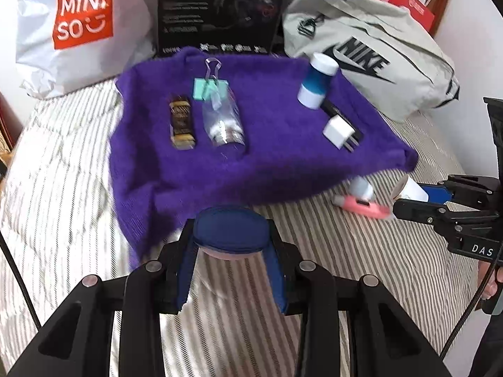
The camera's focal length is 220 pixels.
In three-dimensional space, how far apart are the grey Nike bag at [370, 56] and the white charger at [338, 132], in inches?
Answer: About 7.5 inches.
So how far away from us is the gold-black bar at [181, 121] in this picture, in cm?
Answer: Approximately 22.0 centimetres.
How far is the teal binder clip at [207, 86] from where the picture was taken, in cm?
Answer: Roughly 25.0 centimetres.
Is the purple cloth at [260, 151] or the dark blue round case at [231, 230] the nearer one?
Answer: The dark blue round case is in front.
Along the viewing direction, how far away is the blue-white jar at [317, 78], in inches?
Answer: Looks like 9.6 inches.
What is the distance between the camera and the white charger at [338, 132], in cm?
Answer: The camera is 22.8 centimetres from the white charger at [338, 132].
